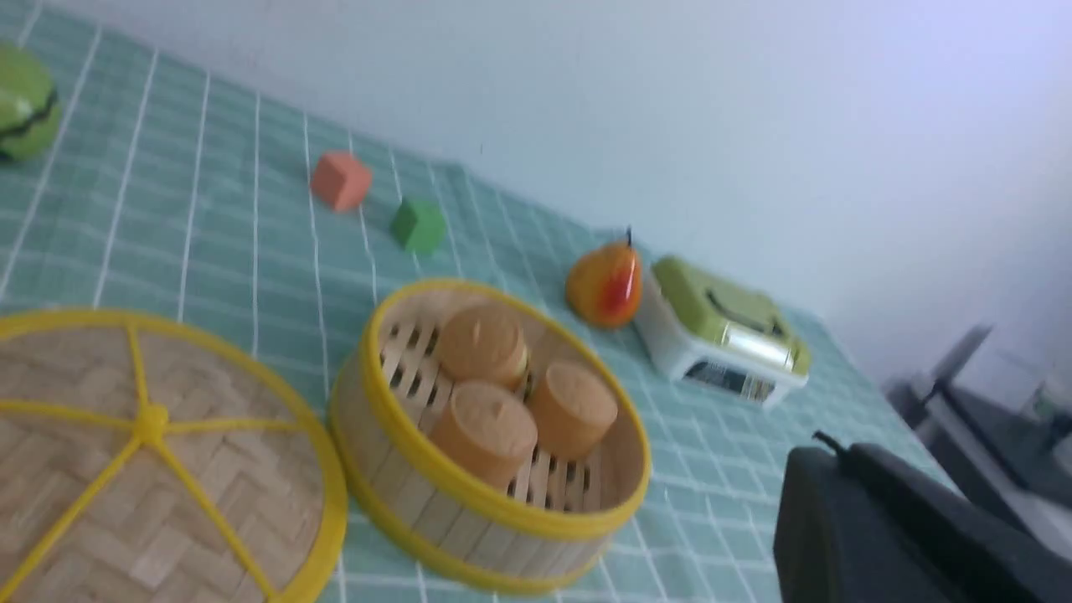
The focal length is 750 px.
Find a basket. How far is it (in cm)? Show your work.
Position in the image: (515, 538)
Endpoints: (356, 351), (616, 529)
Size in pixels = √((616 - 356)² + (529 - 351)²) = 315 px
True size ≈ 19.5 cm
Distance from the camera = focal length · true size / size in pixels = 750 · 19.5 / 315 = 46.4 cm
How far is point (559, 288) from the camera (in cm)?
81.5
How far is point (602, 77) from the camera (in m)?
0.88
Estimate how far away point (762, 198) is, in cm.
104.8
